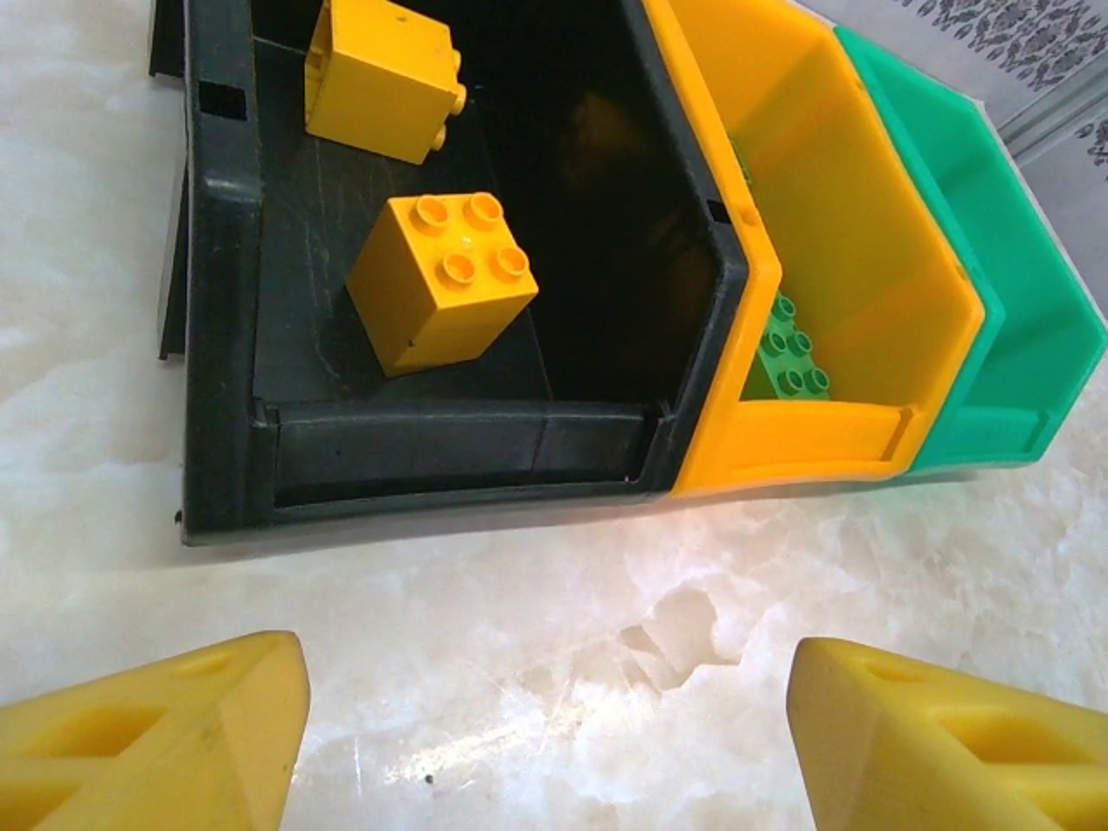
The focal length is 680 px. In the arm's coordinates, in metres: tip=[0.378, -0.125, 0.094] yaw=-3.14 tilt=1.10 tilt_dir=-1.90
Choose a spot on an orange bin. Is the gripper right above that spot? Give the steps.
Orange bin: at (814, 260)
Spot straight below the gripper: (359, 729)
Error right in the image ≈ 0.146 m
Error up in the image ≈ 0.181 m
Image right, in the arm's axes = (cos(yaw), sin(yaw)) = (cos(-3.14), sin(-3.14)) = (-1.000, -0.002)
Image up, in the arm's axes = (-sin(yaw), cos(yaw)) = (0.002, -1.000)
Move = error right · image right + error up · image up = 0.146 · (-1.000, -0.002) + 0.181 · (0.002, -1.000) = (-0.146, -0.181) m
New position = tip + move = (0.378, -0.125) + (-0.146, -0.181) = (0.232, -0.306) m
Distance to move = √((-0.146)² + (-0.181)²) = 0.233 m
Lined up (within 0.02 m)? 0.233 ≥ 0.02, so no
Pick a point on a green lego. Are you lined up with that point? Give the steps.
Green lego: at (788, 355)
Spot straight below the gripper: (359, 729)
Error right in the image ≈ 0.138 m
Error up in the image ≈ 0.139 m
Image right, in the arm's axes = (cos(yaw), sin(yaw)) = (cos(-3.14), sin(-3.14)) = (-1.000, -0.002)
Image up, in the arm's axes = (-sin(yaw), cos(yaw)) = (0.002, -1.000)
Move = error right · image right + error up · image up = 0.138 · (-1.000, -0.002) + 0.139 · (0.002, -1.000) = (-0.138, -0.139) m
New position = tip + move = (0.378, -0.125) + (-0.138, -0.139) = (0.240, -0.264) m
Distance to move = √((-0.138)² + (-0.139)²) = 0.196 m
Lined up (within 0.02 m)? 0.196 ≥ 0.02, so no
